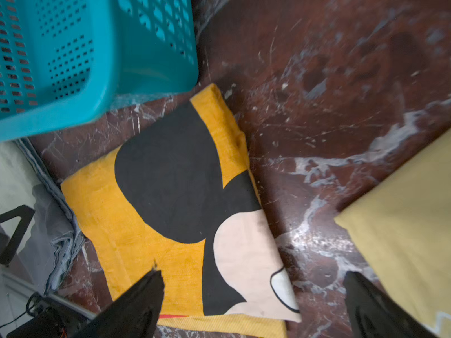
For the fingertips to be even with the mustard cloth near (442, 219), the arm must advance 3.3 centimeters.
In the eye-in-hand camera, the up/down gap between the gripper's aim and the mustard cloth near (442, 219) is 0.8 centimeters up.
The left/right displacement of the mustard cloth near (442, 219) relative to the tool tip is 11.9 centimeters right.
